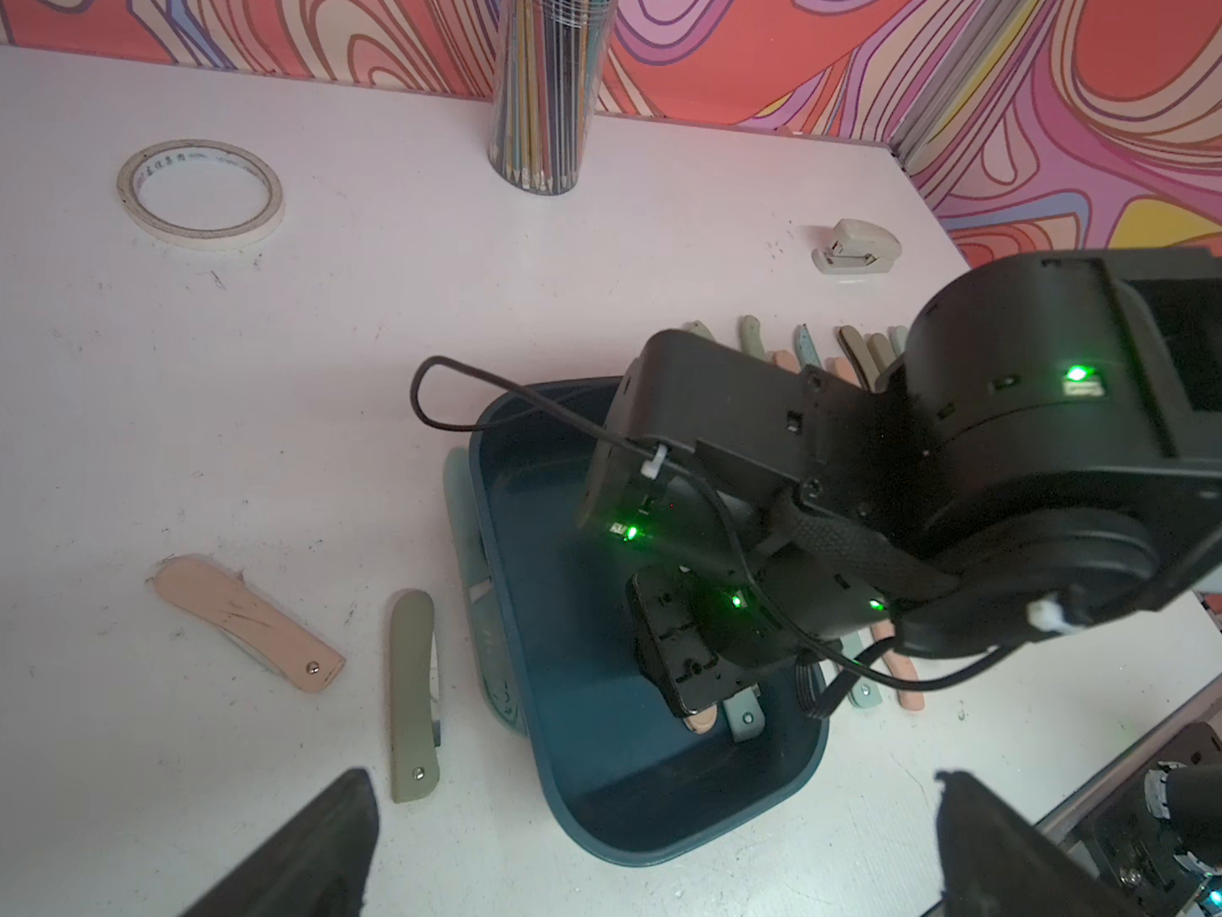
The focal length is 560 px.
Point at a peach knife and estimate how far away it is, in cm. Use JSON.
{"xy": [245, 619], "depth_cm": 28.4}
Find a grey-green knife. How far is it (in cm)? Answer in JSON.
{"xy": [413, 694], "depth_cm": 29.5}
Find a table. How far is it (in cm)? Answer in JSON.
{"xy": [60, 426], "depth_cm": 30.0}
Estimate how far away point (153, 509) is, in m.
0.298
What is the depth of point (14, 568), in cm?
26.8
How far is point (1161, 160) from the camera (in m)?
0.591
